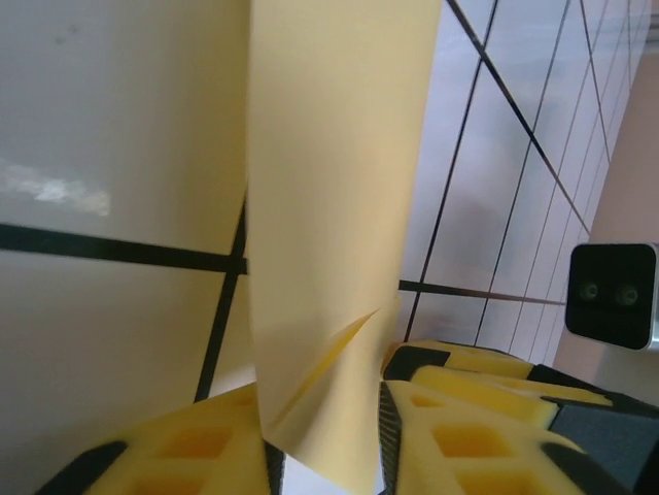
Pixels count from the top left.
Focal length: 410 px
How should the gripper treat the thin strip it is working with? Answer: Hold it gently and avoid pulling hard, since it is thin and could crease or tear.
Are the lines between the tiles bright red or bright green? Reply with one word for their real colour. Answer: Black
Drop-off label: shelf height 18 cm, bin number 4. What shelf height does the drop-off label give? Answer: The label gives a shelf height of 18 cm.
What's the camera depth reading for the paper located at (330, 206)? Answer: 102 millimeters
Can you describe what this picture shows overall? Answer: A long, pale yellow strip that looks like paper is held near yellow and black gripper fingers. Behind it is a surface of shiny white tiles with dark grout lines. A dark device with two round lenses is visible on the right.
